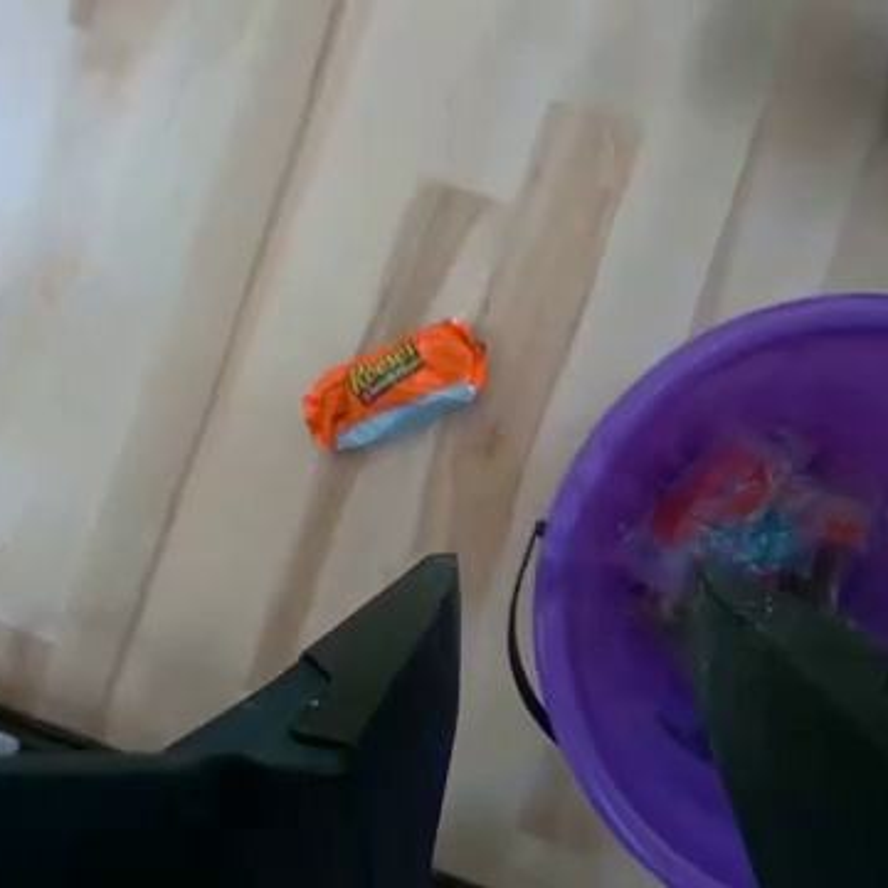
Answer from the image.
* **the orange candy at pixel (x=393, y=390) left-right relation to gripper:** Left
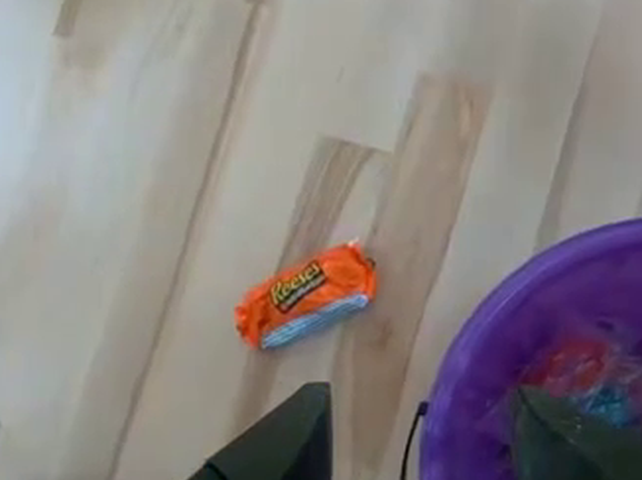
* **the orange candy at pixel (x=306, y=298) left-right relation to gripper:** Left
